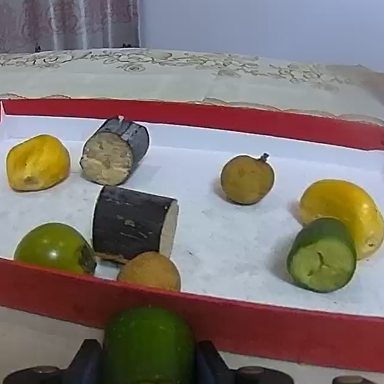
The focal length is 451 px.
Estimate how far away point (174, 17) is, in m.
1.24
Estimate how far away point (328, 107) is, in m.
0.42
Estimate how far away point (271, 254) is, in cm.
22.7
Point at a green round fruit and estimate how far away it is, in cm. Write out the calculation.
Pixel: (54, 248)
Edges: (21, 239), (93, 253)
Size in pixels = √((93 − 21)² + (253 − 239)²) = 73 px
Physical size ≈ 3.2 cm
Depth = focal length × physical size ÷ size in pixels = 451 × 3.2 ÷ 73 = 19.8 cm
